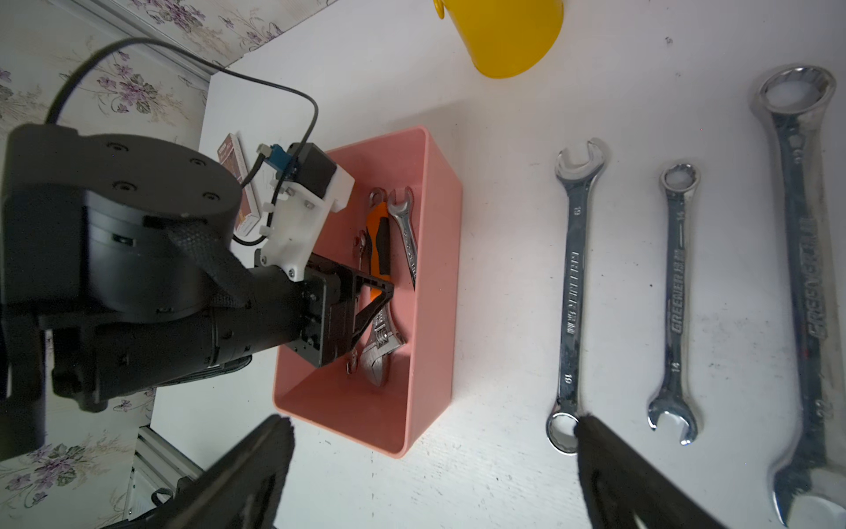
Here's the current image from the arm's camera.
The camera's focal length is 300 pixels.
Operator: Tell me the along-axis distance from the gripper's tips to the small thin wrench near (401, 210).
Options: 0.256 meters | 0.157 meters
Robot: 0.256 meters
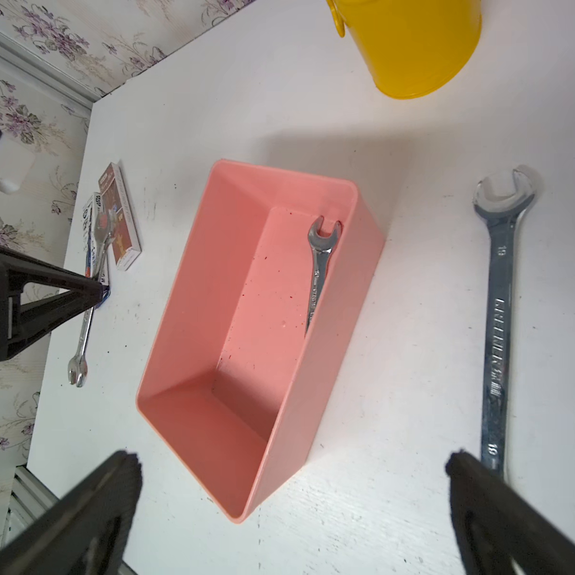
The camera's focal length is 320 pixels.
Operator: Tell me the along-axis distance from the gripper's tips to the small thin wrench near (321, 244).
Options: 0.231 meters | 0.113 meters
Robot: 0.231 meters
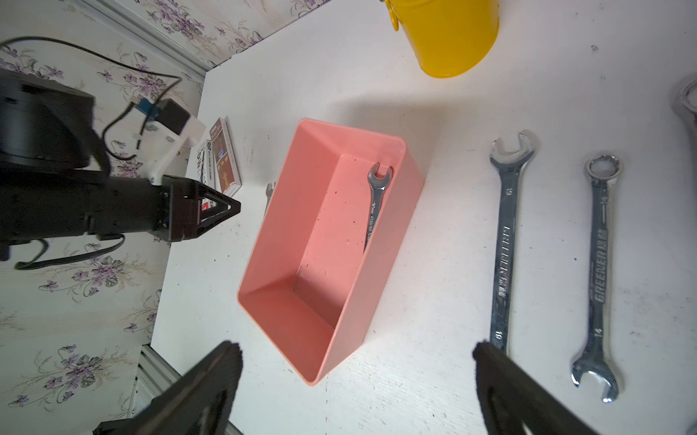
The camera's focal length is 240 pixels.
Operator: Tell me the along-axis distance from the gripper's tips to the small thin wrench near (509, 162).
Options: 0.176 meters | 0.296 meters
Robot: 0.176 meters
